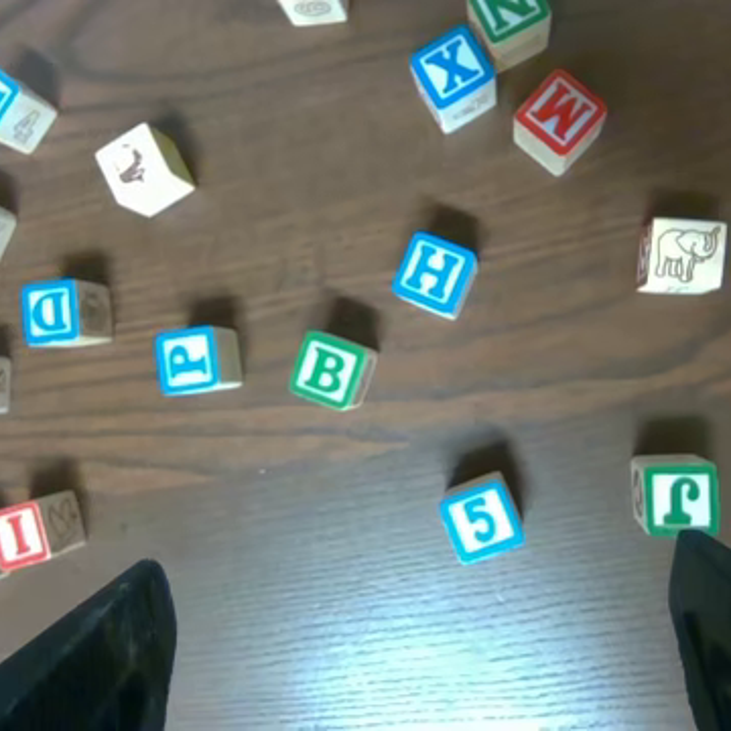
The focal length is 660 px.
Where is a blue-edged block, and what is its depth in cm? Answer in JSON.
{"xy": [437, 271], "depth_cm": 29.8}
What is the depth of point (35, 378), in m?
0.36
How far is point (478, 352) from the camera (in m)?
0.33
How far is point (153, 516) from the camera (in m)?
0.35
